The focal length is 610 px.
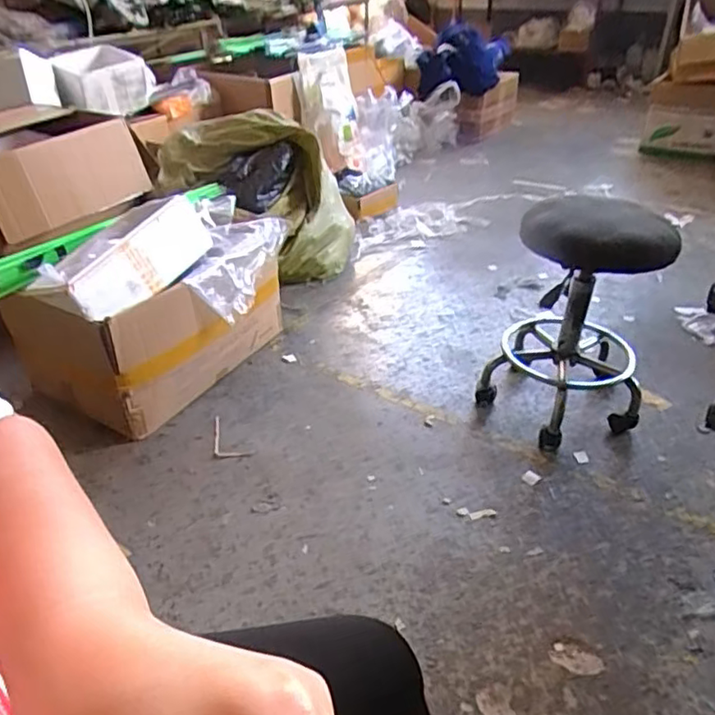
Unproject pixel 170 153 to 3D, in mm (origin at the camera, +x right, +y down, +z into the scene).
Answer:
(-618, -672, 2015)

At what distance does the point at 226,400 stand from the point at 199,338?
0.683 feet

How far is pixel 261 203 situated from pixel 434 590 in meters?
1.285

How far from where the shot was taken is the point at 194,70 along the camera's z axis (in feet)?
8.664

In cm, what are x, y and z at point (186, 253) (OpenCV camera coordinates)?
(-41.0, -24.9, 145.8)

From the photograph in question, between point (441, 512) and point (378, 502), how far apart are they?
0.136m

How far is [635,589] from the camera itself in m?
1.167

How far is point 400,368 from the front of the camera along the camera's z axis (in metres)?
1.753

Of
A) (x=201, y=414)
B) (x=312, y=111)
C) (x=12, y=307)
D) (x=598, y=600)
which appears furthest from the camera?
(x=312, y=111)

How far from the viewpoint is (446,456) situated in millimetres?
1455

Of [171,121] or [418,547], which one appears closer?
[418,547]

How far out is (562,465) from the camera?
1.431 metres

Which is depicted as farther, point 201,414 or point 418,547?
point 201,414

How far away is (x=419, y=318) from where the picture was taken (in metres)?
1.961

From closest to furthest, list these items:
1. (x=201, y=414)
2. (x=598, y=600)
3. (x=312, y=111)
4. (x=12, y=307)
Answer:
1. (x=598, y=600)
2. (x=12, y=307)
3. (x=201, y=414)
4. (x=312, y=111)

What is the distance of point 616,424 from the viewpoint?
1514mm

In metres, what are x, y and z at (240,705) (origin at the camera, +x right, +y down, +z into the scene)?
(-0.028, 0.083, 0.141)

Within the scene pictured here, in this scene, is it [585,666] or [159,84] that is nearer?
[585,666]

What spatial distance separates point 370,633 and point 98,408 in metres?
1.091

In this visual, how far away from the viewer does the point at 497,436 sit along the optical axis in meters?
1.521

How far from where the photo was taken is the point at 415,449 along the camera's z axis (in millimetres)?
1480

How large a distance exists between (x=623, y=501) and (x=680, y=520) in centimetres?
11.4

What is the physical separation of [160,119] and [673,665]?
2.335 metres
